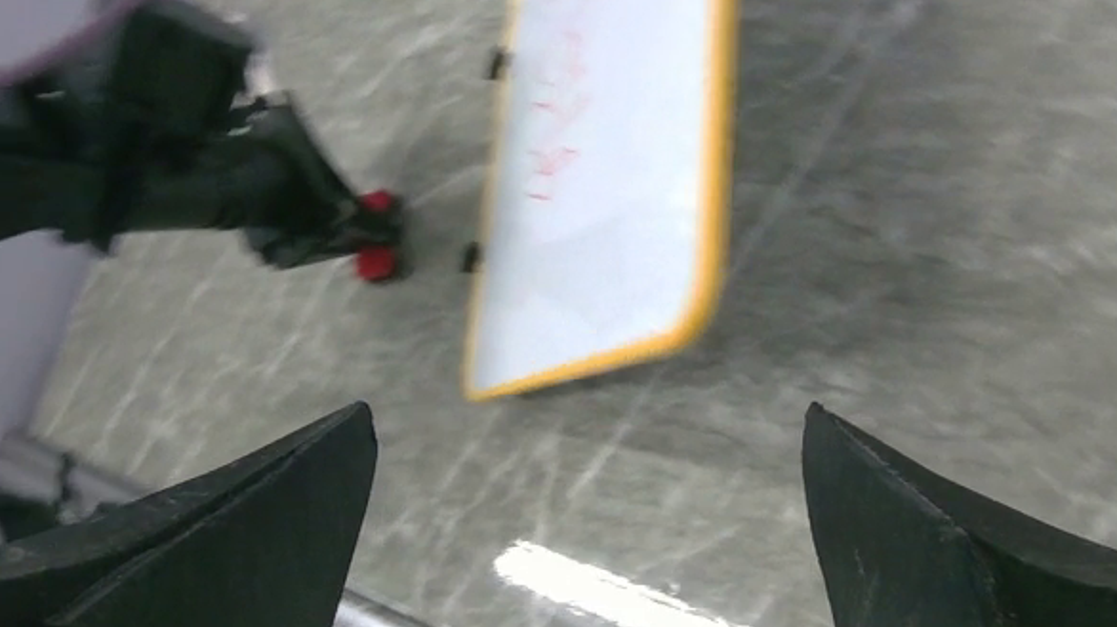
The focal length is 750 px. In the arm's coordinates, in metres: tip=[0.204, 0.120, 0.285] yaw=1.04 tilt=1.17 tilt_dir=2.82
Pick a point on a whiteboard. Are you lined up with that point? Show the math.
Whiteboard: pixel (599, 277)
Where the gripper would land if it went straight down: (845, 481)
Error right in the image ≈ -0.070 m
Error up in the image ≈ 0.080 m
Image right, in the arm's axes = (cos(yaw), sin(yaw)) = (cos(1.04), sin(1.04)) = (0.506, 0.862)
Image up, in the arm's axes = (-sin(yaw), cos(yaw)) = (-0.862, 0.506)
Move = error right × image right + error up × image up = -0.070 × (0.506, 0.862) + 0.080 × (-0.862, 0.506) = (-0.104, -0.020) m
New position = tip + move = (0.204, 0.120) + (-0.104, -0.020) = (0.100, 0.100) m
Distance to move = √((-0.104)² + (-0.020)²) = 0.106 m
Lined up (within 0.02 m)? 0.106 ≥ 0.02, so no
